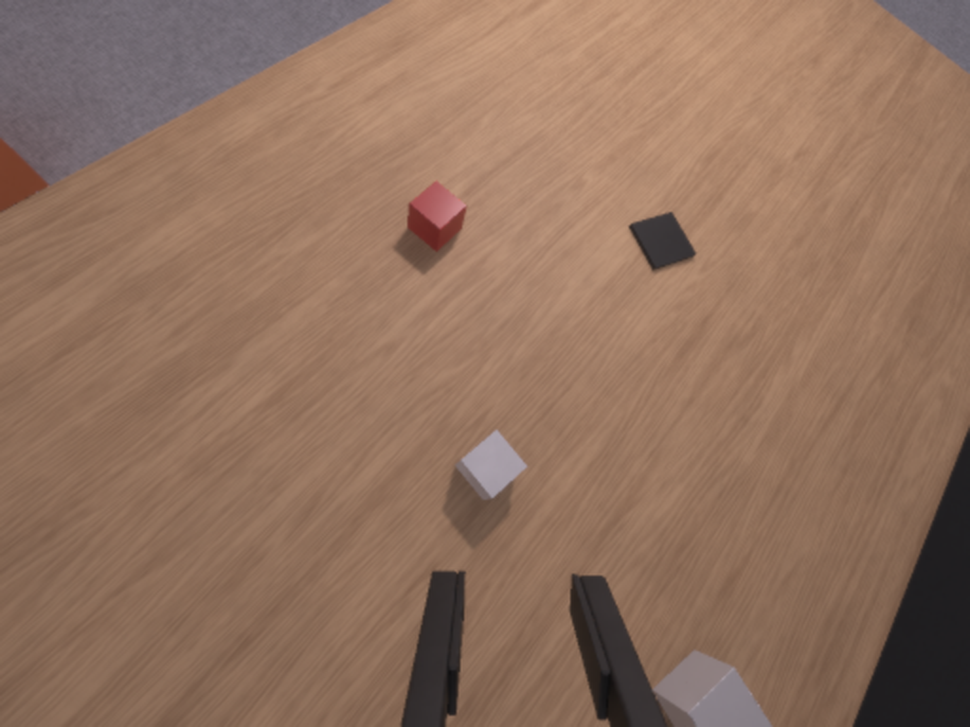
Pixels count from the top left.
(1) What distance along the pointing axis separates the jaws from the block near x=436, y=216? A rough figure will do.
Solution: 305mm.
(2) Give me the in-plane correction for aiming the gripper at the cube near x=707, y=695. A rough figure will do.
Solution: Right by 144mm and down by 190mm.
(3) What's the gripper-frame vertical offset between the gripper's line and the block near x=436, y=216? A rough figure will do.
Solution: Up by 154mm.
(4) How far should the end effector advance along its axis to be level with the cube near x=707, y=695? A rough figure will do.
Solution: 165mm.
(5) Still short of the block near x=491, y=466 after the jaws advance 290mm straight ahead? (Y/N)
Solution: N.
